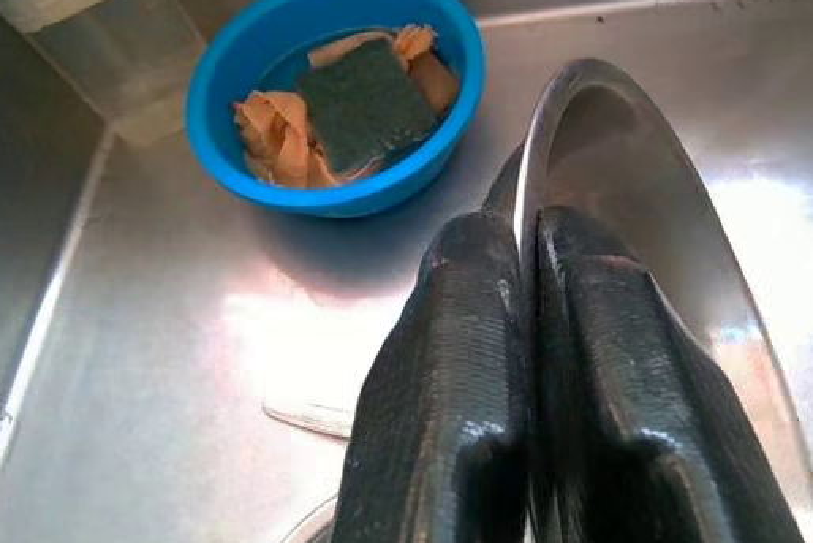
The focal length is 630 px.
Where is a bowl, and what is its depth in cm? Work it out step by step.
Position in the image: (258, 54)
Edge pixels: (189, 93), (481, 93)
Apparent size = 481 − 189 = 292 px
Real size ≈ 16.3 cm
Distance = focal length × real size ÷ apparent size = 630 × 16.3 ÷ 292 = 35.2 cm
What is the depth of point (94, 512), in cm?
27.9
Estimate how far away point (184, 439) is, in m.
0.293
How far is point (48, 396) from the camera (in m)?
0.311
